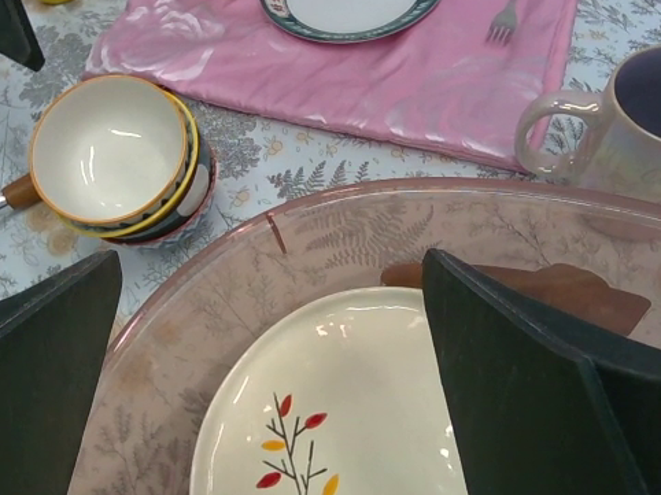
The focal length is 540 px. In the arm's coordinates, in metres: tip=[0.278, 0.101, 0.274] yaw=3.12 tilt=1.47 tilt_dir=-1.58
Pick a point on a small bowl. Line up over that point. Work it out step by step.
Small bowl: pixel (111, 140)
Going straight down, the gripper lands at: (325, 411)
Offset right in the picture ~ -0.145 m
Offset up in the picture ~ 0.188 m
Picture right, in the arm's axes = (cos(yaw), sin(yaw)) = (cos(3.12), sin(3.12)) = (-1.000, 0.022)
Picture up, in the arm's axes = (-sin(yaw), cos(yaw)) = (-0.022, -1.000)
Move = offset right * picture right + offset up * picture up = -0.145 * (-1.000, 0.022) + 0.188 * (-0.022, -1.000) = (0.141, -0.191) m
New position = tip + move = (0.278, 0.101) + (0.141, -0.191) = (0.419, -0.090) m
Length of the move = sqrt(0.141**2 + (-0.191)**2) = 0.237 m
Already lined up (within 0.02 m)? 0.237 >= 0.02, so no
